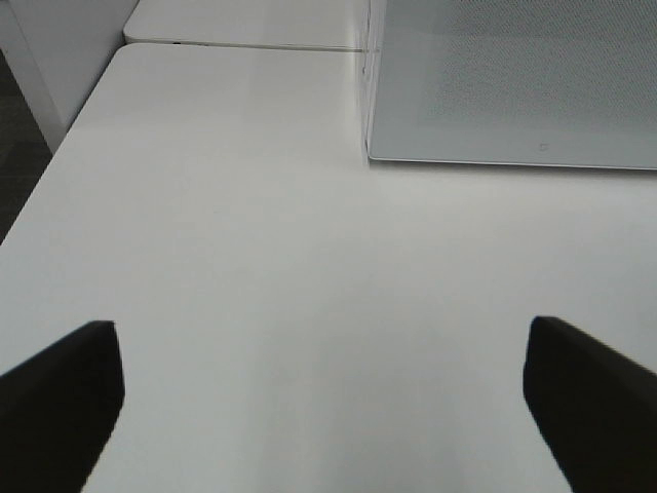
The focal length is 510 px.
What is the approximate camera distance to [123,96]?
2.058ft

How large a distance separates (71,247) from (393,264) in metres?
0.29

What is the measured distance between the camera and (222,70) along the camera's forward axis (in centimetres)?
67.1

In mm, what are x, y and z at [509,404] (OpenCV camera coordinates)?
(132, 130, 369)

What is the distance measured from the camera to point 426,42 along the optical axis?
433 mm

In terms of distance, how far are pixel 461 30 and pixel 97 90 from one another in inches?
17.66

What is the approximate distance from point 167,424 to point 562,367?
0.32 m

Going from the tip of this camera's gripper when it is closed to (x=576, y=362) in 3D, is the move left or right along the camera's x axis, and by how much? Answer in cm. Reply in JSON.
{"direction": "right", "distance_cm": 4.9}

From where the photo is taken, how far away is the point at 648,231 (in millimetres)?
485

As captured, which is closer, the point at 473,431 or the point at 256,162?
the point at 473,431

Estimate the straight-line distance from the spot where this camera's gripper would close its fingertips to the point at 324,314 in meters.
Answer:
0.30

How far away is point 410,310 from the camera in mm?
422

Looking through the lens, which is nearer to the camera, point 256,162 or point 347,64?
point 256,162

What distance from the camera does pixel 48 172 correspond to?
1.739 ft

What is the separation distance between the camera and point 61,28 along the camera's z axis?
1.854ft

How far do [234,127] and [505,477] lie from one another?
1.432ft

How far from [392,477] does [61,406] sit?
28.8 centimetres

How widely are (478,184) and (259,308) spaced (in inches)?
10.41

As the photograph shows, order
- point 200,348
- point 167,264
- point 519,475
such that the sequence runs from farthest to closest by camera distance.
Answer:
1. point 167,264
2. point 200,348
3. point 519,475

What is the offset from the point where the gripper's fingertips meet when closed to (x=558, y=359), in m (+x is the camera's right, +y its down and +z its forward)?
(0.049, -0.003, -0.014)

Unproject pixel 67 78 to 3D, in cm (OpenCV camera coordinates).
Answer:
(-29.4, -16.5, 58.0)

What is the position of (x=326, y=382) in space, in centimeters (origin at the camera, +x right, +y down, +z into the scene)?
(0.0, 11.7, 37.7)

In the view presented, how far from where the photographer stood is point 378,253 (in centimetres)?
46.3

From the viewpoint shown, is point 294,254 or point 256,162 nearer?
point 294,254

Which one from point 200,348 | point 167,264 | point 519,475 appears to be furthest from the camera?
point 167,264

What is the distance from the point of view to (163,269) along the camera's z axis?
446mm

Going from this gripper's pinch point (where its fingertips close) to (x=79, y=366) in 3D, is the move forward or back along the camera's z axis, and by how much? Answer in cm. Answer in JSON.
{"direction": "back", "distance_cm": 2.0}
